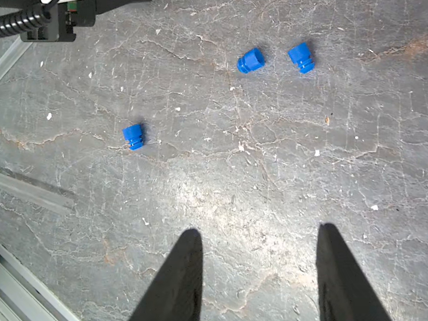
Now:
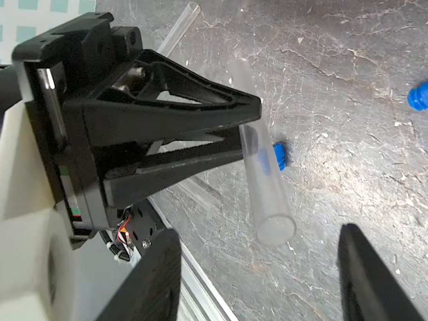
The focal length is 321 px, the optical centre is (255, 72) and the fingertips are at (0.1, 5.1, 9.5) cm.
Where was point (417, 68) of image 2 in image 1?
[244, 44]
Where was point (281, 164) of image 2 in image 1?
[138, 143]
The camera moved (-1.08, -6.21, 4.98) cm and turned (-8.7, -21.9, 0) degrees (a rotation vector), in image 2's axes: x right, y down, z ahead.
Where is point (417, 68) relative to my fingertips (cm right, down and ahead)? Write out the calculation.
In image 1: (244, 44)
Lens distortion: small
Without the rotation = (244, 44) rotated by (8.7, 21.9, 0) degrees = (373, -10)
Disparity in y = -10 - 68 = -78 px
Pixels from centre = -10 - 72 = -82 px
Depth = (focal length * move down - pixels from centre * move ahead) / disparity = (321 * (-6.21) - (-82) * 4.98) / (-78) = (-1993.41 - (-408.36)) / (-78) = -1585.05 / (-78) = 20.3 cm
Right of the camera = (x - centre x) * depth / focal length = (417 - 255) * 20.3 / 321 = 10.2 cm
Down from the camera = (y - centre y) * depth / focal length = (68 - 72) * 20.3 / 321 = -0.3 cm
Offset = (right, down, depth) - fingertips = (10.2, -0.3, 20.3) - (0.1, 5.1, 9.5) = (10.1, -5.4, 10.8) cm
Between the fingers? no
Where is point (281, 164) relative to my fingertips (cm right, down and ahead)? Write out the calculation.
In image 1: (138, 143)
Lens distortion: small
Without the rotation = (138, 143) rotated by (8.7, 21.9, 0) degrees = (267, 90)
Disparity in y = 90 - 164 = -74 px
Pixels from centre = 90 - 72 = 18 px
Depth = (focal length * move down - pixels from centre * move ahead) / disparity = (321 * (-6.21) - 18 * 4.98) / (-74) = (-1993.41 - 89.64) / (-74) = -2083.05 / (-74) = 28.1 cm
Right of the camera ~ 2.3 cm
Down from the camera ~ 7.6 cm
Offset = (right, down, depth) - fingertips = (2.3, 7.6, 28.1) - (0.1, 5.1, 9.5) = (2.2, 2.5, 18.6) cm
Between the fingers? no
